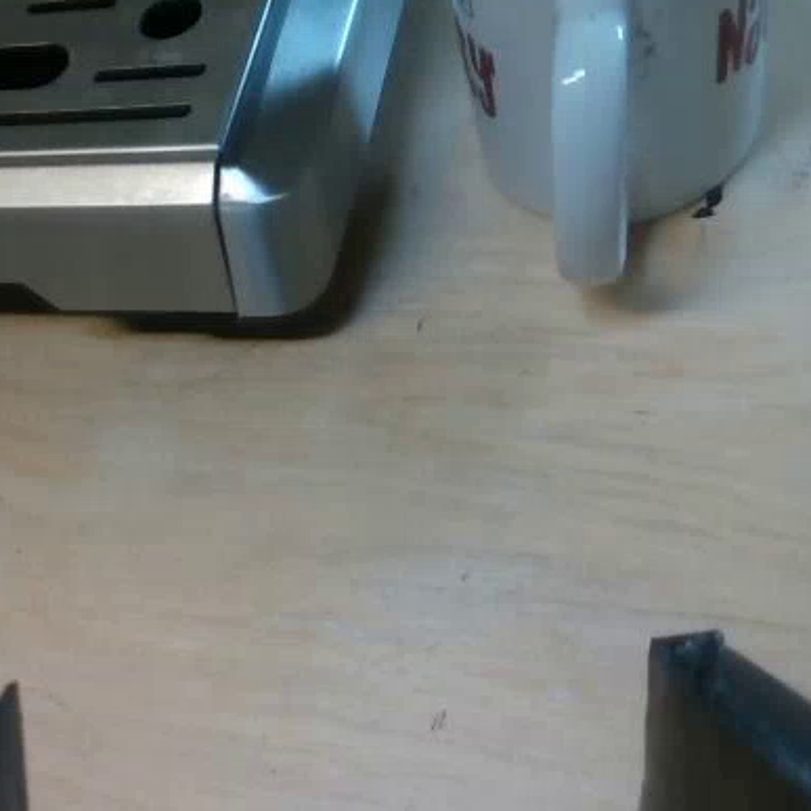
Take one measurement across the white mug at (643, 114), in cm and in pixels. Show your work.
Real span ≈ 7.7 cm
Edge pixels: (476, 114), (761, 114)
Span in the image = 761 - 476 = 285 px
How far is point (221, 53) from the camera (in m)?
0.356
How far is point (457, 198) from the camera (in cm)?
38.4
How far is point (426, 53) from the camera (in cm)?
42.2
